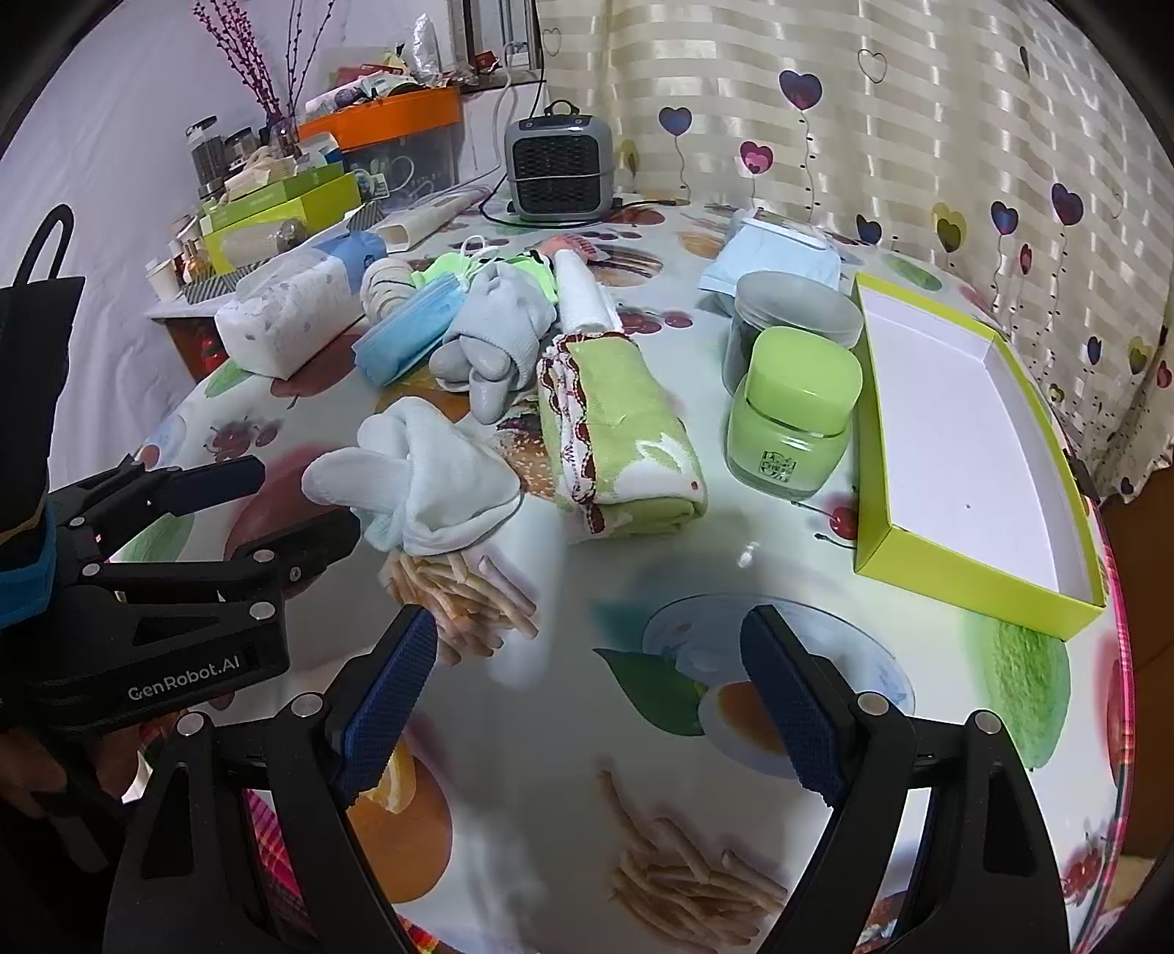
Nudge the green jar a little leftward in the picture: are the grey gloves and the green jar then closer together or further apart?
closer together
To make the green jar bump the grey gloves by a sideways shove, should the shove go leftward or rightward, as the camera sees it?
leftward
